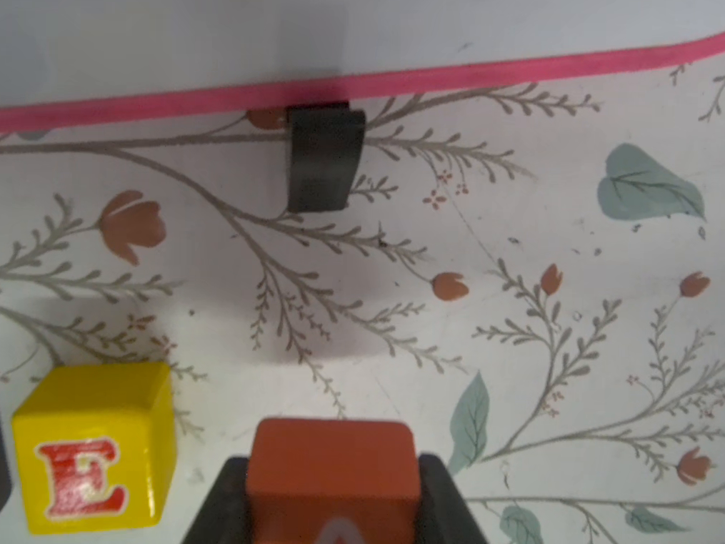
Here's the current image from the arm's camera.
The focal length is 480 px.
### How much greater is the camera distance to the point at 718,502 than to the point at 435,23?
Along the optical axis, the point at 718,502 is offset behind the point at 435,23 by 3.3 inches.

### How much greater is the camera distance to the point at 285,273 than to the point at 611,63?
Along the optical axis, the point at 285,273 is offset behind the point at 611,63 by 1.0 inches.

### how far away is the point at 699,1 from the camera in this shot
The depth at the point at 699,1 is 3.4 inches.

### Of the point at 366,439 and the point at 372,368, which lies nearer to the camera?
Of the two, the point at 366,439 and the point at 372,368, the one nearest the camera is the point at 366,439.

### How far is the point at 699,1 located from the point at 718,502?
Between the point at 699,1 and the point at 718,502, the distance is 5.7 inches.

